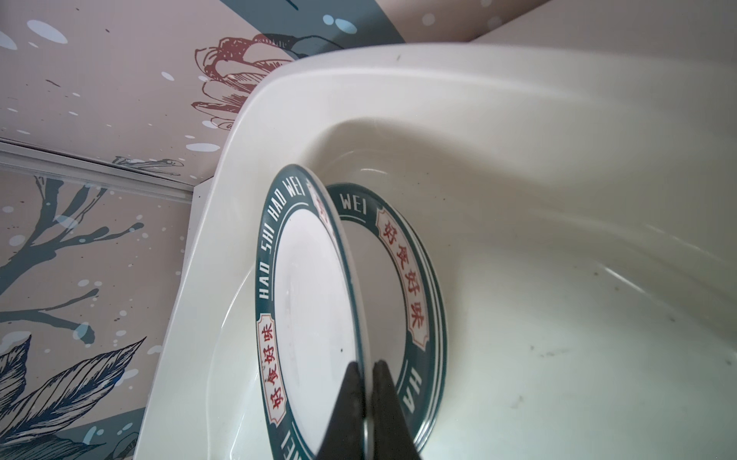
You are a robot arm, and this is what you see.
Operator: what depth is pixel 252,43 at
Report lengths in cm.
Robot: around 21.2 cm
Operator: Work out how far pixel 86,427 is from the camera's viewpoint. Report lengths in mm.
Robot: around 507 mm
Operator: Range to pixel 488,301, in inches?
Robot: around 5.3 in
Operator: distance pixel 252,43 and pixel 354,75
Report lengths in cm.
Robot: around 17.0 cm
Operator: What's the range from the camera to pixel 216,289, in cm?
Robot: around 23.2 cm
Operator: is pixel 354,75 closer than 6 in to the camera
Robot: yes
